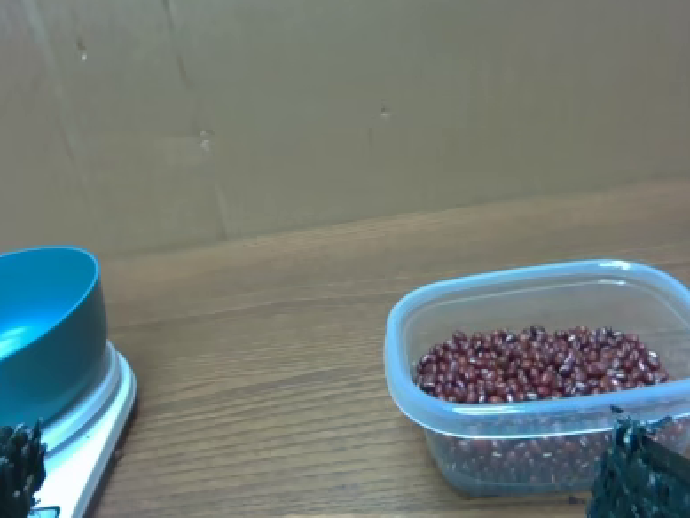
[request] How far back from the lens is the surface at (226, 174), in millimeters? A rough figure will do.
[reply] 614
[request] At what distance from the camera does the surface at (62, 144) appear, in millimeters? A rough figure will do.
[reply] 602
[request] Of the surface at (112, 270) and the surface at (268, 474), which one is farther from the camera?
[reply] surface at (112, 270)
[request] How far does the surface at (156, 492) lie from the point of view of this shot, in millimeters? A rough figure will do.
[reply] 333
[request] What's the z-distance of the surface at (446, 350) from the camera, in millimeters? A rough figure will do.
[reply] 341
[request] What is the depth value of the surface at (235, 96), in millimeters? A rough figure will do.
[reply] 577
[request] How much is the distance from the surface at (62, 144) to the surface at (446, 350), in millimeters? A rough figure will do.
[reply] 479
